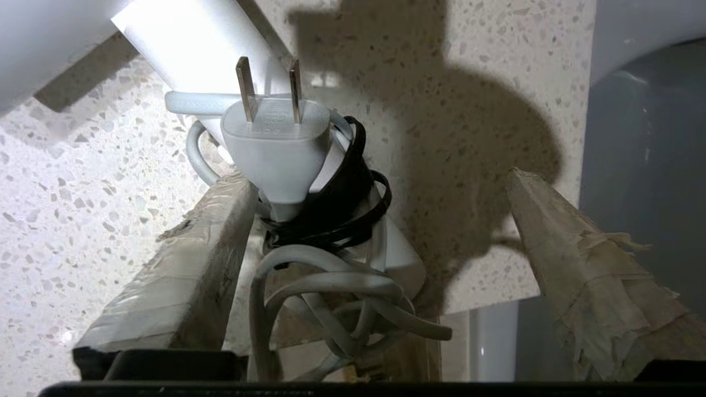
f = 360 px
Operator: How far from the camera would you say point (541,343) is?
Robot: 58.7 cm.
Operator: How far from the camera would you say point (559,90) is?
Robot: 40.0 cm.
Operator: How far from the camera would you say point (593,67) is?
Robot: 41.3 cm.
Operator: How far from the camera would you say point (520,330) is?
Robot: 58.1 cm.
